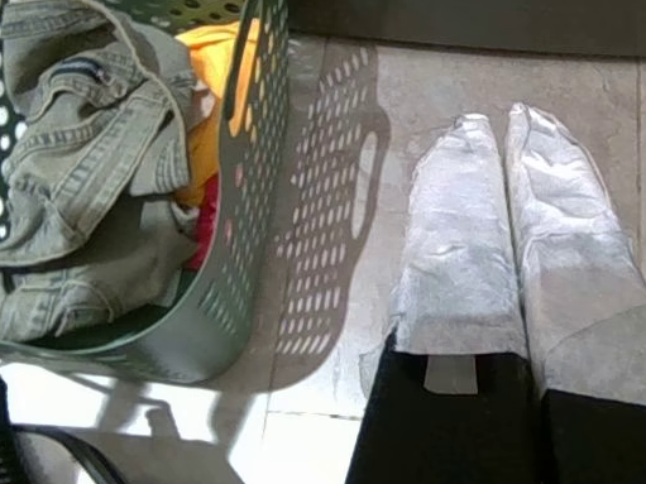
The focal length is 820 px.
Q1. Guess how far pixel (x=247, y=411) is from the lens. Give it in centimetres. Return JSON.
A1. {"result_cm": 74.9}

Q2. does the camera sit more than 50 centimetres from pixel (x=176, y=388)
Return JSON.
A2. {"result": true}

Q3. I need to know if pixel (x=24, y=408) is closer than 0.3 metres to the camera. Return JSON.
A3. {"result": false}

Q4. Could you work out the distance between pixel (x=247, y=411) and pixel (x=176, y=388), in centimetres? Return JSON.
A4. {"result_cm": 6.7}

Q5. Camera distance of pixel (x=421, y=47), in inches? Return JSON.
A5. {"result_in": 33.7}

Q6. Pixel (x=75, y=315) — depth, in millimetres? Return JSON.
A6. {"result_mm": 689}

